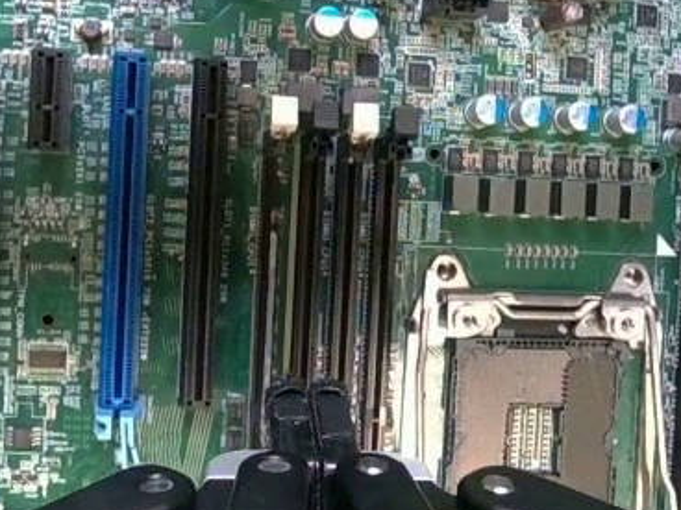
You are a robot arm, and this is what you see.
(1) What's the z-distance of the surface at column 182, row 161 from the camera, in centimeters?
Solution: 19.0 cm
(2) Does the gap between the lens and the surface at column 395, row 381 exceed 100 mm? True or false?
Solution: True
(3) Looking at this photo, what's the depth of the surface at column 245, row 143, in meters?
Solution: 0.193 m
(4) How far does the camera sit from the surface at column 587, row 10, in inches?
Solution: 8.3 in
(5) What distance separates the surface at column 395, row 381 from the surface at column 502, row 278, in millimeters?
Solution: 42 mm
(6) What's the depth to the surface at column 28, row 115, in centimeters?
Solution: 17.3 cm
